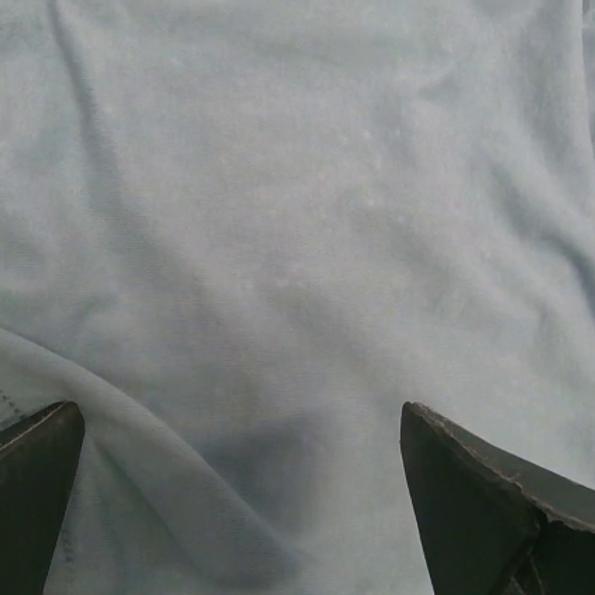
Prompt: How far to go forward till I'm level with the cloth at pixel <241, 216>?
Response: 6.0 cm

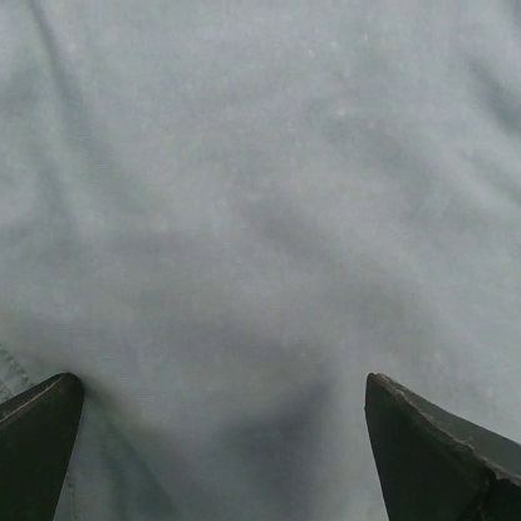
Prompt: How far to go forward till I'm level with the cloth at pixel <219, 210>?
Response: 5.4 cm

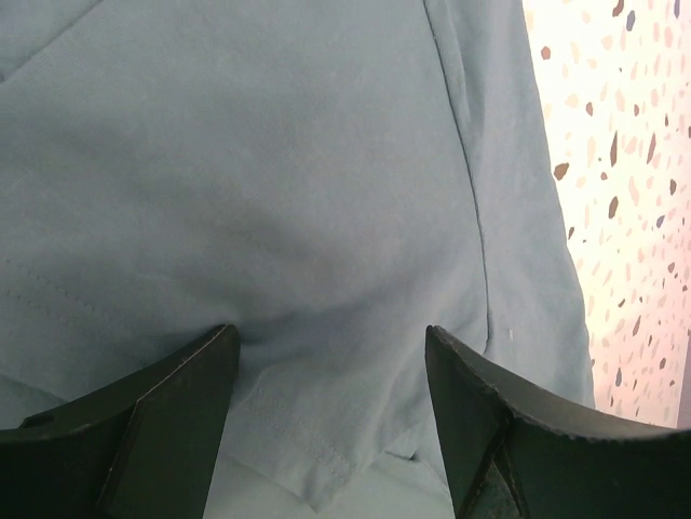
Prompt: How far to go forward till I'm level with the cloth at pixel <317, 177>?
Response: 5.2 cm

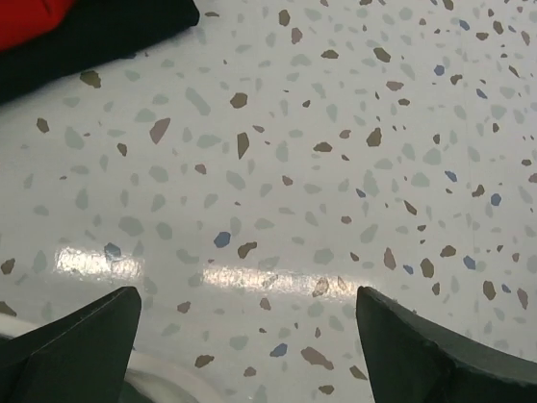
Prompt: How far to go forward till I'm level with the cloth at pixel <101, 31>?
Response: 24.6 cm

